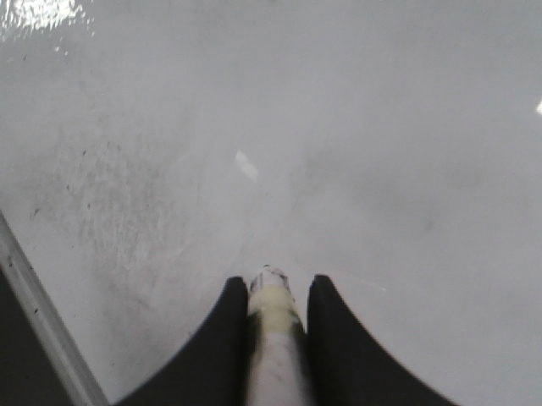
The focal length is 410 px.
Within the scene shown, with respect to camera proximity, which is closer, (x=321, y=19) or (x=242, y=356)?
(x=242, y=356)

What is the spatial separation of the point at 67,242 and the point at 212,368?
0.26 m

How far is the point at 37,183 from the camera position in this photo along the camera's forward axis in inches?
12.47

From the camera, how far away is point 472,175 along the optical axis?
20.2 centimetres

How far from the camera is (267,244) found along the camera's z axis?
237 mm

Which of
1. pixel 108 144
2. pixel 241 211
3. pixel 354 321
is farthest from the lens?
pixel 108 144

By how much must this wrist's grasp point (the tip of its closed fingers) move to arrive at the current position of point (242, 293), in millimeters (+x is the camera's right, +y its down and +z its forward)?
(-8, -8, -16)

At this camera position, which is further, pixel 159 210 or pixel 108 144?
pixel 108 144

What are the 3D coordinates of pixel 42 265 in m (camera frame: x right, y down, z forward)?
(-0.165, 0.051, 0.299)

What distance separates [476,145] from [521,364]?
10.0 cm

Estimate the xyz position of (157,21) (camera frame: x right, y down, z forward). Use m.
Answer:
(-0.083, -0.123, 0.298)

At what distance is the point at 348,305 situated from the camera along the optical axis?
0.695ft

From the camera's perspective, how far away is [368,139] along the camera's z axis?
0.736ft

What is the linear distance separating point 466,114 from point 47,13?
13.17 inches

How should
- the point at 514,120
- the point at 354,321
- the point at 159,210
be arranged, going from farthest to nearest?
the point at 159,210 > the point at 514,120 > the point at 354,321

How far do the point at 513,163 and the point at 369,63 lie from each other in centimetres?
9.0

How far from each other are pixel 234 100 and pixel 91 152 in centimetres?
11.8

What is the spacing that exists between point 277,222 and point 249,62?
4.12 inches

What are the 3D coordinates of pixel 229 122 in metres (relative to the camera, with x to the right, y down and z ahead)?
(-0.028, -0.045, 0.261)

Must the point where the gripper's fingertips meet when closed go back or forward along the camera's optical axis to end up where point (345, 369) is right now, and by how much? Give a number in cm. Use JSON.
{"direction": "back", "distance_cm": 4.8}

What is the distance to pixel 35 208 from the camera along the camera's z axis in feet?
1.02

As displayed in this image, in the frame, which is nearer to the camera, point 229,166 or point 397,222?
point 397,222

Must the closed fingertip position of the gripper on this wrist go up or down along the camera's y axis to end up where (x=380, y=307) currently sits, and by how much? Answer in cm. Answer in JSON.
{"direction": "down", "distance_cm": 2.5}

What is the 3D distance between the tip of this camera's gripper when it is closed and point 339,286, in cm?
10.6

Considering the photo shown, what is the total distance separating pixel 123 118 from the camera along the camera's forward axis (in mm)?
296

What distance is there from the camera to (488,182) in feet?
0.65

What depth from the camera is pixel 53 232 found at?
0.987 ft
